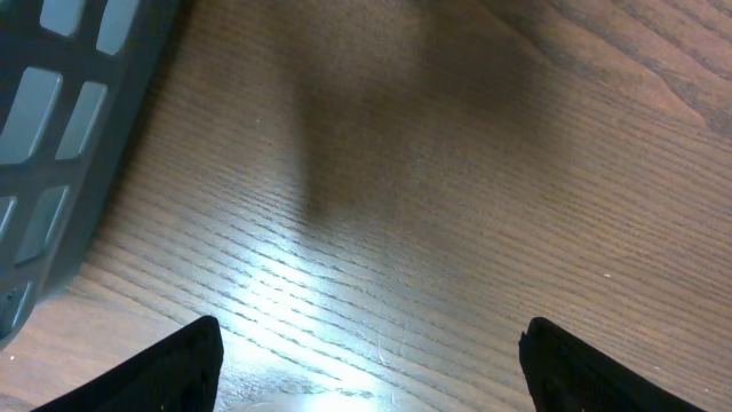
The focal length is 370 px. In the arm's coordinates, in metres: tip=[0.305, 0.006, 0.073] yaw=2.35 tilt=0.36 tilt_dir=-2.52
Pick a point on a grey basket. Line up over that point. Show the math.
Grey basket: pixel (80, 45)
Where the gripper would land: (355, 259)
Offset right in the picture ≈ -0.086 m
Offset up in the picture ≈ 0.081 m
Picture right, in the arm's axes = (cos(yaw), sin(yaw)) = (cos(2.35), sin(2.35)) = (-0.703, 0.711)
Picture up, in the arm's axes = (-sin(yaw), cos(yaw)) = (-0.711, -0.703)
Move = offset right × picture right + offset up × picture up = -0.086 × (-0.703, 0.711) + 0.081 × (-0.711, -0.703) = (0.003, -0.118) m
New position = tip + move = (0.305, 0.006) + (0.003, -0.118) = (0.308, -0.112) m
Distance to move = √(0.003² + (-0.118)²) = 0.118 m
Lined up before moving (within 0.02 m)? 0.118 ≥ 0.02, so no
